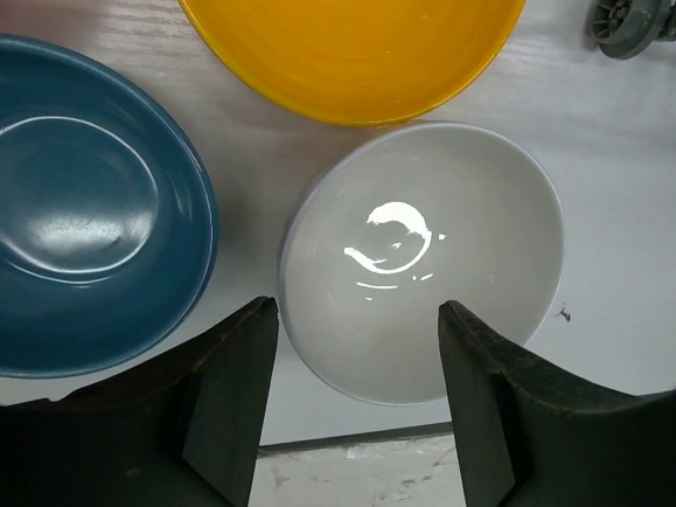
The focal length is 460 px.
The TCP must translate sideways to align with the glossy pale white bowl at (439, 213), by 37 mm right.
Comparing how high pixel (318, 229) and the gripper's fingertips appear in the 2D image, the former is higher.
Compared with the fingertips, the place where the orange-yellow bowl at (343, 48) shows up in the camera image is higher.
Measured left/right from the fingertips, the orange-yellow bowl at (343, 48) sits 6 mm left.
